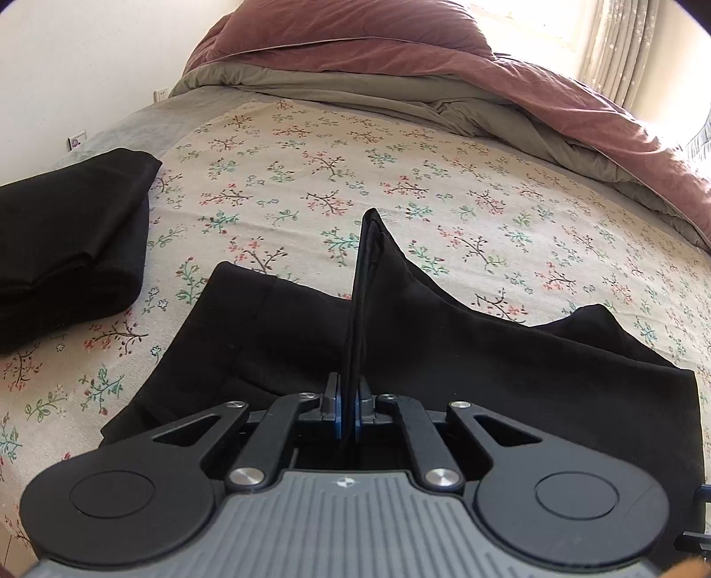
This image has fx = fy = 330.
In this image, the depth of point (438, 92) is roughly 552 millimetres.
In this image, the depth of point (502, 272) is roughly 308 millimetres.
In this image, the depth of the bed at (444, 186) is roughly 405 millimetres.
